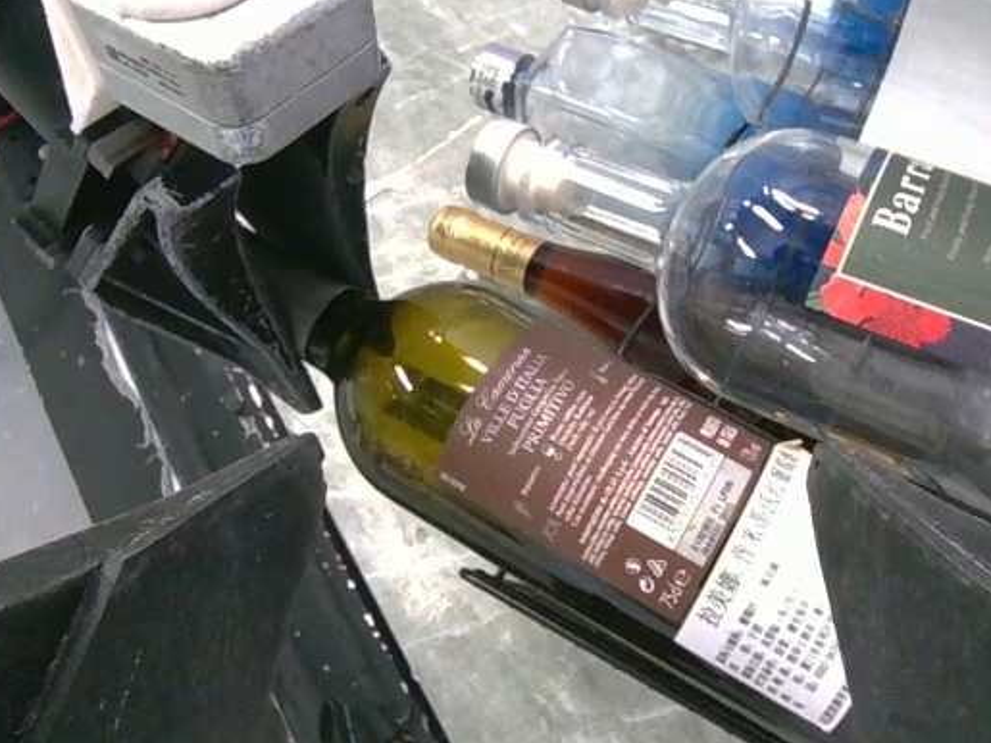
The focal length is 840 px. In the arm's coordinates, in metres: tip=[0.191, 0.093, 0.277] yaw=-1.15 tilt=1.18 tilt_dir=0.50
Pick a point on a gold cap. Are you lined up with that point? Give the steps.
Gold cap: at (483, 245)
Going straight down, the gripper lands at: (626, 515)
Offset right in the image ~ -0.093 m
Offset up in the image ~ 0.154 m
Image right, in the arm's axes = (cos(yaw), sin(yaw)) = (cos(-1.15), sin(-1.15)) = (0.408, -0.913)
Image up, in the arm's axes = (-sin(yaw), cos(yaw)) = (0.913, 0.408)
Move = offset right * image right + offset up * image up = -0.093 * (0.408, -0.913) + 0.154 * (0.913, 0.408) = (0.103, 0.148) m
Goal = tip + move = (0.191, 0.093) + (0.103, 0.148) = (0.294, 0.241) m
Length of the move = sqrt(0.103**2 + 0.148**2) = 0.180 m
Lined up (within 0.02 m)? 0.180 >= 0.02, so no
